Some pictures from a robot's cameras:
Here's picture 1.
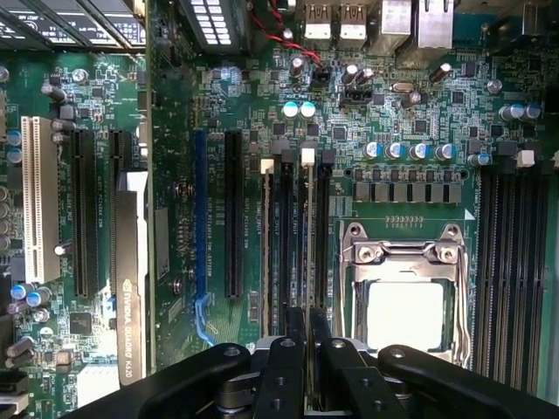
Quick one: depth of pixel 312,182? 18.6 cm.
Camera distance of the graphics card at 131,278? 12.2 cm, roughly.
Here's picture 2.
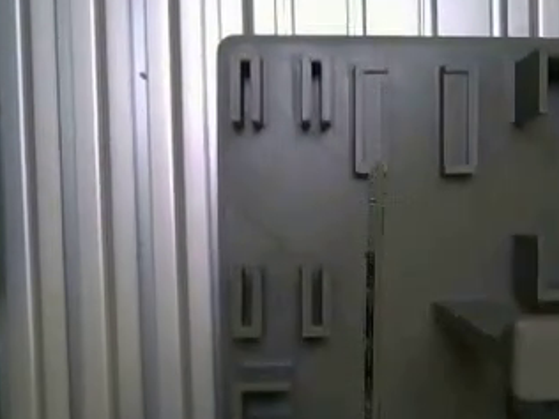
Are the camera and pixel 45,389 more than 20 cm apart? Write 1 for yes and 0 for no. 1
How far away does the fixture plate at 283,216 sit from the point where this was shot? 37.7 cm, roughly.
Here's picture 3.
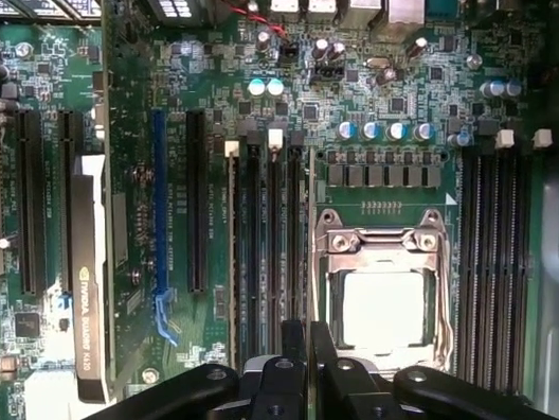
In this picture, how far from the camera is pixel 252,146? 19.4 cm from the camera.
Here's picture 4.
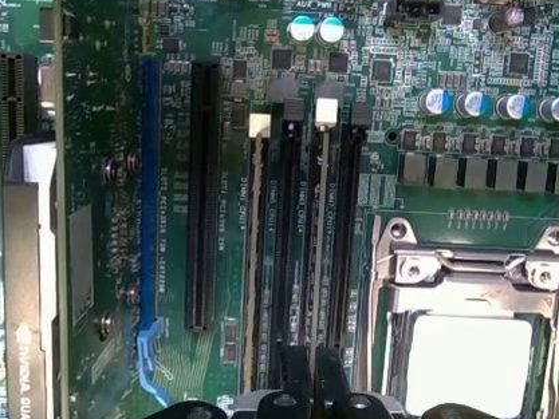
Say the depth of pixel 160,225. The depth is 18.2 cm.
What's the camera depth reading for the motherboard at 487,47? Estimated at 17.5 cm.
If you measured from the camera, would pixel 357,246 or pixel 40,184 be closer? It looks like pixel 40,184 is nearer.
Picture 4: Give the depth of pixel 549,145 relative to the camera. Approximately 18.1 cm.
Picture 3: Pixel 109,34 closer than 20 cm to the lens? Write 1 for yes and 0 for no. 1
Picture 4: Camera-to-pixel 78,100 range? It's 11.3 cm away.
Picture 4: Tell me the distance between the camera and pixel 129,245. Its depth is about 15.8 cm.
